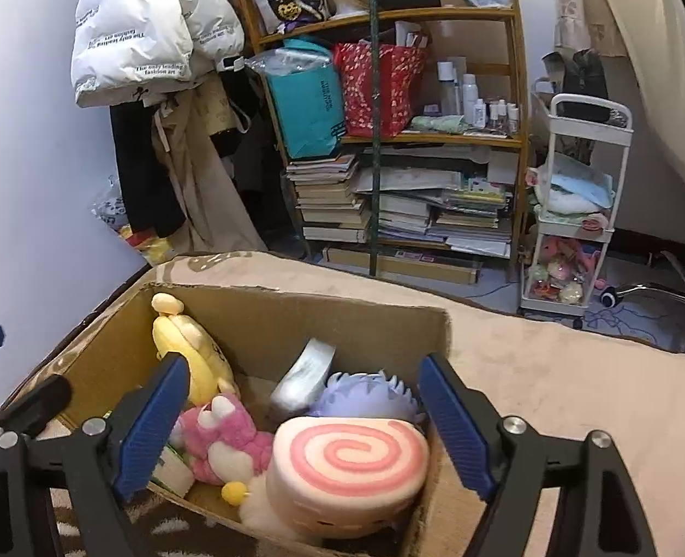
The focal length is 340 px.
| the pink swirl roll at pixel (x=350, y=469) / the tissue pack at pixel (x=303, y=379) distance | 9.3 cm |
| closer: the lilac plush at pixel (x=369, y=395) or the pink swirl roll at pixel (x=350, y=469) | the pink swirl roll |
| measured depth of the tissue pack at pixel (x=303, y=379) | 21.8 cm |
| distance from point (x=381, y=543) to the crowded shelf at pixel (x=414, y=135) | 81.7 cm |
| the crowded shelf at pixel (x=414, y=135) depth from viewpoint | 77.6 cm |
